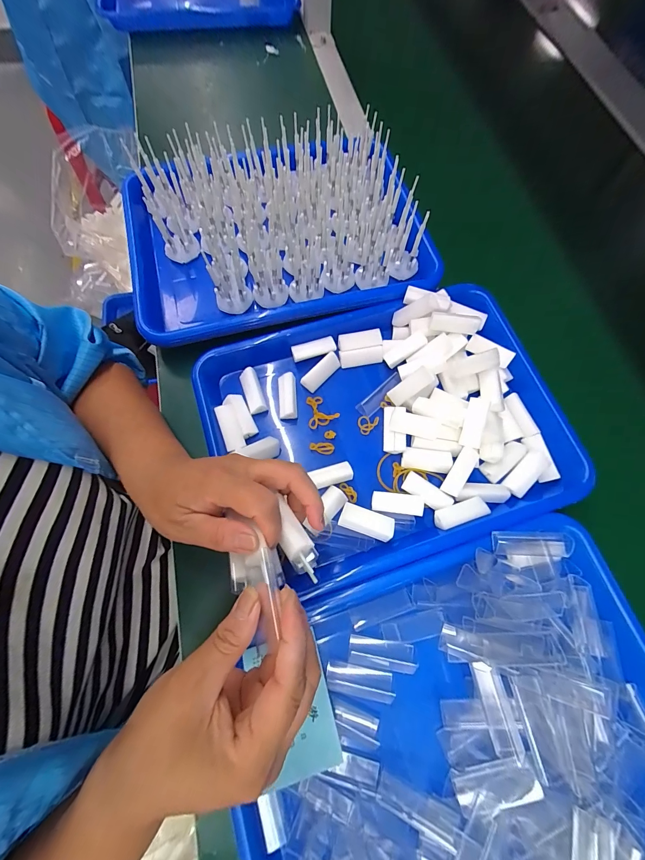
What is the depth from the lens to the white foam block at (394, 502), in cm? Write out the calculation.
Edge pixels: (371, 501), (424, 506)
Real size across the line of sight ≈ 4.9 cm
Size in pixels = √((424 − 371)² + (506 − 501)²) = 53 px
Focal length ≈ 330 px
Distance from the camera = focal length × real size ÷ size in pixels = 330 × 4.9 ÷ 53 = 30.5 cm
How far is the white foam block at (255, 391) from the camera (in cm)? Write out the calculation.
Edge pixels: (245, 368), (260, 413)
Real size across the line of sight ≈ 4.9 cm
Size in pixels = √((260 − 245)² + (413 − 368)²) = 47 px
Distance from the camera = focal length × real size ÷ size in pixels = 330 × 4.9 ÷ 47 = 34.4 cm
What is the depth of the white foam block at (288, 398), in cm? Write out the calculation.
Edge pixels: (286, 372), (288, 420)
Real size across the line of sight ≈ 4.9 cm
Size in pixels = √((288 − 286)² + (420 − 372)²) = 48 px
Distance from the camera = focal length × real size ÷ size in pixels = 330 × 4.9 ÷ 48 = 33.7 cm
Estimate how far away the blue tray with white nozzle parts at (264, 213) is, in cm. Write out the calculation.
Edge pixels: (131, 276), (429, 213)
Real size across the line of sight ≈ 34.5 cm
Size in pixels = √((429 − 131)² + (276 − 213)²) = 305 px
Distance from the camera = focal length × real size ÷ size in pixels = 330 × 34.5 ÷ 305 = 37.3 cm
